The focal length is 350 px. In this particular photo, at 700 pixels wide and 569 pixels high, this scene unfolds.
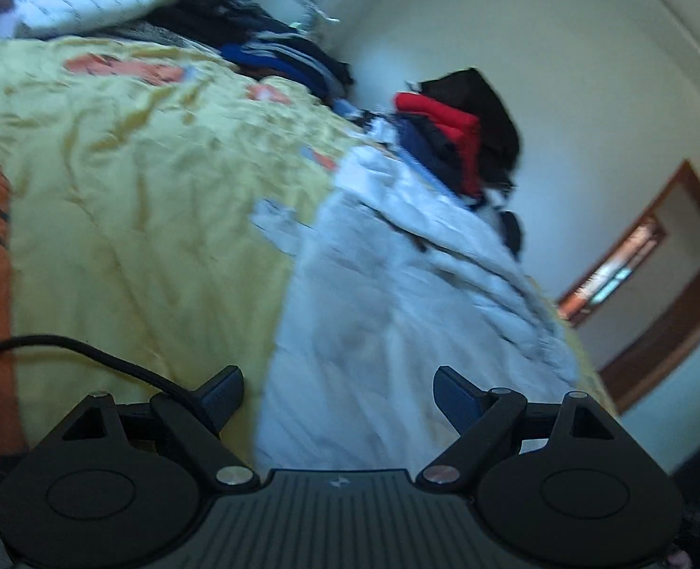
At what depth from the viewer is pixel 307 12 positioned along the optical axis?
1.734 metres

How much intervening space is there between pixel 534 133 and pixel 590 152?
43.4cm

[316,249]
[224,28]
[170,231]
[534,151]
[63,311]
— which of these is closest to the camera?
[63,311]

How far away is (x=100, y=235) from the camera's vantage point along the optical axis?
147mm

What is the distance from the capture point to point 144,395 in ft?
0.371

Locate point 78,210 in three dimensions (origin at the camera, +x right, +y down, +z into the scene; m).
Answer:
(-0.145, -0.040, 0.145)

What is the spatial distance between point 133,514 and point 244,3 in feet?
3.525

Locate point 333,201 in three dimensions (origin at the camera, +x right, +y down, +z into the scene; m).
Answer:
(-0.015, -0.079, 0.331)

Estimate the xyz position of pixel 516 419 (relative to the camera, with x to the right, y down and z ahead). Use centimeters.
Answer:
(4.6, 3.7, 8.4)

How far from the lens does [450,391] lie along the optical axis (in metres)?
0.122

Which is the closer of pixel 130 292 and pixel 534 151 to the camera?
pixel 130 292

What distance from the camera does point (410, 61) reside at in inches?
90.43

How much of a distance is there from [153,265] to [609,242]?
2705 millimetres

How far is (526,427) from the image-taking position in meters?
0.088

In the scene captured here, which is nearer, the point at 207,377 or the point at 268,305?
the point at 207,377

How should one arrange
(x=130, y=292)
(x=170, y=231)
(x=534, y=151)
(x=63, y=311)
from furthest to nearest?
(x=534, y=151) → (x=170, y=231) → (x=130, y=292) → (x=63, y=311)

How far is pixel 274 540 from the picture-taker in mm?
43

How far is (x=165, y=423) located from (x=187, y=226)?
15.0 centimetres

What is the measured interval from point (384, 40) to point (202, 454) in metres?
3.049

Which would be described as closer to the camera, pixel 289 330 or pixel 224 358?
pixel 224 358

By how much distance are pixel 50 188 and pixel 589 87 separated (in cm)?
285.0

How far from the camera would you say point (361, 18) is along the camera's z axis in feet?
7.675

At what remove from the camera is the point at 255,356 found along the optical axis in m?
0.168
